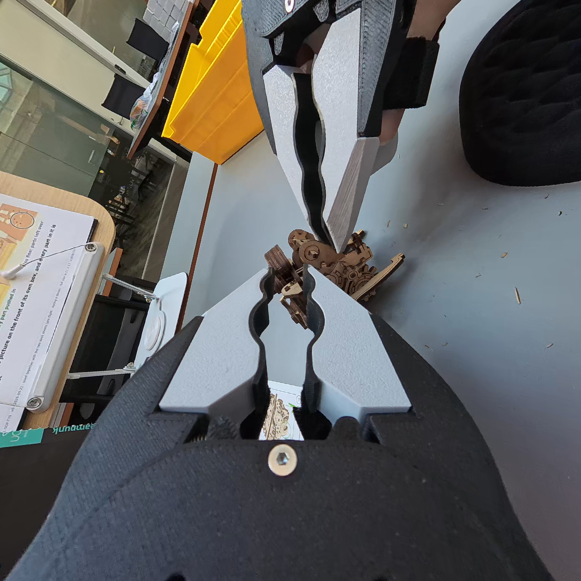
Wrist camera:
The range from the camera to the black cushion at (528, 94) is 0.129 m.
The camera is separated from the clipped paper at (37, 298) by 0.299 m.
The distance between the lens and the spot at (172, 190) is 3.955 m.
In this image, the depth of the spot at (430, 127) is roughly 0.183 m.
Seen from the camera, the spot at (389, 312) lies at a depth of 0.166 m.
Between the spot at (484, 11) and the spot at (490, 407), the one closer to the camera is the spot at (490, 407).
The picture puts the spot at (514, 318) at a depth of 0.122 m.
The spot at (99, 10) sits 3.836 m from the camera.
